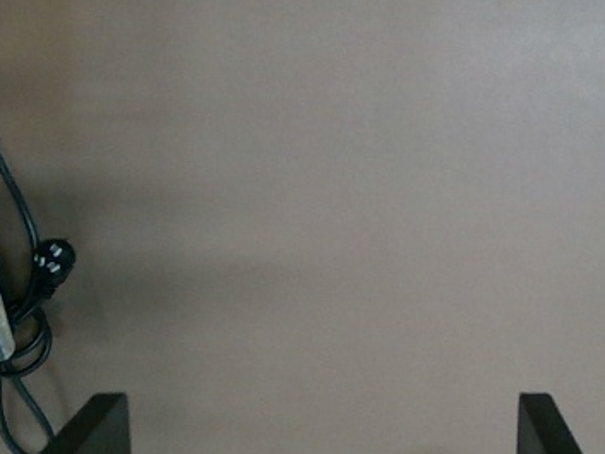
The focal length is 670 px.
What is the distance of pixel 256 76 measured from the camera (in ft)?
1.92

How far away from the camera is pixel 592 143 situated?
1.870 ft

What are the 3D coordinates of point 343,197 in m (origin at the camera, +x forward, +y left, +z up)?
(0.600, -0.038, 0.027)

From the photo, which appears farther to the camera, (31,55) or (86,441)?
(31,55)

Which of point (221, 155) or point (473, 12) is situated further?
point (221, 155)

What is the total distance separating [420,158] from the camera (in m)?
0.59

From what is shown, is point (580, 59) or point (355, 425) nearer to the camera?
point (580, 59)

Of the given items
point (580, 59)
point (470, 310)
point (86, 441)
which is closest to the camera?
point (86, 441)

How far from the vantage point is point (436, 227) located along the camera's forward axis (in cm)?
59.9

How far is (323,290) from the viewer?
0.62 metres

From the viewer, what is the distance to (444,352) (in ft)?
2.05

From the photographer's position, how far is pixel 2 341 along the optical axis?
22.61 inches

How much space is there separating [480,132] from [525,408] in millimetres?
477

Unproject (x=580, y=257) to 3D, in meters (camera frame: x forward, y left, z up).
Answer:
(0.593, -0.257, -0.030)

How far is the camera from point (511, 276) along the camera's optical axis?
0.60 m

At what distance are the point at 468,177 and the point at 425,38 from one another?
130mm

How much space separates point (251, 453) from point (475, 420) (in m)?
0.21

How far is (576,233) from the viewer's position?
0.59 metres

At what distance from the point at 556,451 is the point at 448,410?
1.800ft

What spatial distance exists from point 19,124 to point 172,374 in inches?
10.28

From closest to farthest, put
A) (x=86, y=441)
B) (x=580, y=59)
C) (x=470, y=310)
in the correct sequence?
(x=86, y=441), (x=580, y=59), (x=470, y=310)

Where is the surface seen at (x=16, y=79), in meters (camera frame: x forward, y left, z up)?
(0.599, 0.244, 0.128)

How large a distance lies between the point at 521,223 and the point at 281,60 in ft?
0.86
